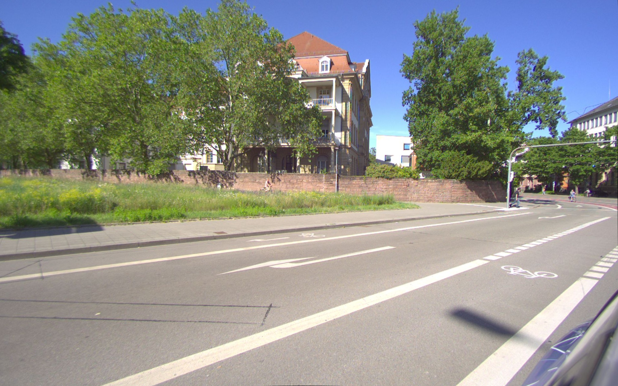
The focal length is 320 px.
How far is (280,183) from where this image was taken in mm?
31061

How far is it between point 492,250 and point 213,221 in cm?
881

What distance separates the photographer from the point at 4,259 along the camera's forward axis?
21.0ft

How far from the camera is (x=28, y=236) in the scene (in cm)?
793

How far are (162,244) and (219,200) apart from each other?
21.8ft

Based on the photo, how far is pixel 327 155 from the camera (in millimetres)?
43259

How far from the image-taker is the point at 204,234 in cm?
926

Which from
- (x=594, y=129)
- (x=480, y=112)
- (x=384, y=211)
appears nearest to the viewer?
(x=384, y=211)

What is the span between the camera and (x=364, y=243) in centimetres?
895

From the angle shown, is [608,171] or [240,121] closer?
[240,121]

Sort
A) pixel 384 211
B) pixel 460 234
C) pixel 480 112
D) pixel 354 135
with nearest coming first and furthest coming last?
1. pixel 460 234
2. pixel 384 211
3. pixel 480 112
4. pixel 354 135

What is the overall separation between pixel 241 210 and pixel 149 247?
227 inches

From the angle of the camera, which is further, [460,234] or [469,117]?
[469,117]

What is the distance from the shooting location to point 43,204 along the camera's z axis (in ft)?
34.3

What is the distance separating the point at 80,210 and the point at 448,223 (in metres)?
14.7

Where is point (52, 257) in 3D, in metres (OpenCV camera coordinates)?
(-5.25, 1.37, 6.66)

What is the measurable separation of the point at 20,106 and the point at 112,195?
35346 millimetres

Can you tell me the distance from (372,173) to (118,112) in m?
29.1

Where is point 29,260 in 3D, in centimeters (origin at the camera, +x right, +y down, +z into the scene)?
(-551, 137, 639)

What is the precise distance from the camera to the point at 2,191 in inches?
469

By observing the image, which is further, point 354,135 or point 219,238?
point 354,135

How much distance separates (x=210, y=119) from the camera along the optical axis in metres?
30.4

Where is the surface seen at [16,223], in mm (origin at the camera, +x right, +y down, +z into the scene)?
(-8014, 923, 8884)
